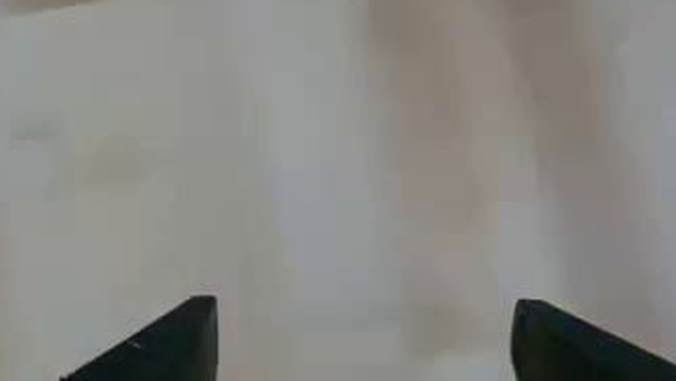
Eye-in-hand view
The point at x=628, y=149 to the point at x=200, y=216, how far (mm)?
146
depth of the point at x=628, y=149
(Unit: mm)
228
Give the depth of the point at x=172, y=200 relative to the camera. (Unit: mm)
225
How far apart, point to point, are the point at x=585, y=186 and the point at x=172, y=200 (mm)?
139
What's the camera depth reading for the point at x=263, y=92 (mm)?
235
Find the distance between the point at x=239, y=178 and the camera. (Unit: mm)
227
